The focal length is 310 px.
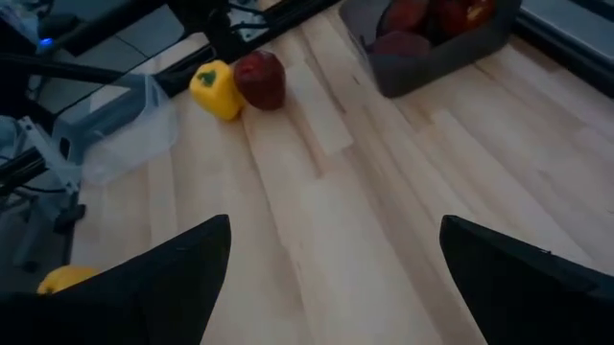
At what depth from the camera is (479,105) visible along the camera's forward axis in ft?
1.22

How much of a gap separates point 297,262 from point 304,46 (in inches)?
14.89

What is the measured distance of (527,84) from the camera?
36.4cm

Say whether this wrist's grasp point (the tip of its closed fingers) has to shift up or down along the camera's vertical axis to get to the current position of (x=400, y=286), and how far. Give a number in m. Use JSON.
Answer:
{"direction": "down", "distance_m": 0.090}

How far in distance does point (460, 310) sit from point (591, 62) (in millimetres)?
303

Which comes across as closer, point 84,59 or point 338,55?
point 338,55

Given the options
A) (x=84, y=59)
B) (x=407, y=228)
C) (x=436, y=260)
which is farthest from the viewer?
(x=84, y=59)

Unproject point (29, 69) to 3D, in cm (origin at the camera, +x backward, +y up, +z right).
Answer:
(-49.2, 16.8, -44.6)

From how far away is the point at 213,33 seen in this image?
55.6cm

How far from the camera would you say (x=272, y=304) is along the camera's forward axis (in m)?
0.34

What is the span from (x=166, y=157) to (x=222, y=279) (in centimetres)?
48.1

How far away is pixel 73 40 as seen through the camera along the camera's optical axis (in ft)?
2.69

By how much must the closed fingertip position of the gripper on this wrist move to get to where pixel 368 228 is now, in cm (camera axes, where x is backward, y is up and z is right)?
(-23.4, -4.1, 5.5)

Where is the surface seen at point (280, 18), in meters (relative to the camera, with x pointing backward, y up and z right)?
(-0.588, 0.296, -0.054)

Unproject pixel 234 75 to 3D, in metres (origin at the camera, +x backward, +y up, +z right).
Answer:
(-0.444, 0.142, -0.107)

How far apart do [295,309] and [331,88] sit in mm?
311

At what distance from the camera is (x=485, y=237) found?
0.09 meters

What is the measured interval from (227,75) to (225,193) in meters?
0.18

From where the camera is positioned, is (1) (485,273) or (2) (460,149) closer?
(1) (485,273)

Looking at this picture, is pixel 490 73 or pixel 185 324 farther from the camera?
pixel 490 73

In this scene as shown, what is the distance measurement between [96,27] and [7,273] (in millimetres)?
1827

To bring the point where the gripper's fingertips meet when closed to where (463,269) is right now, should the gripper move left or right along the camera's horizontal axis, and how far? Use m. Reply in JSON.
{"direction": "right", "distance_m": 0.036}

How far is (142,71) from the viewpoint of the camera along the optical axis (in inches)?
27.58

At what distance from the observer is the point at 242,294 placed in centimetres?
35.5

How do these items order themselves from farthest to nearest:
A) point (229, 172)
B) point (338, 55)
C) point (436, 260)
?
point (338, 55), point (229, 172), point (436, 260)

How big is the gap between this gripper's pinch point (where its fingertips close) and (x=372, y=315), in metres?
0.23

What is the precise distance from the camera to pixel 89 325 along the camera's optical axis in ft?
0.15
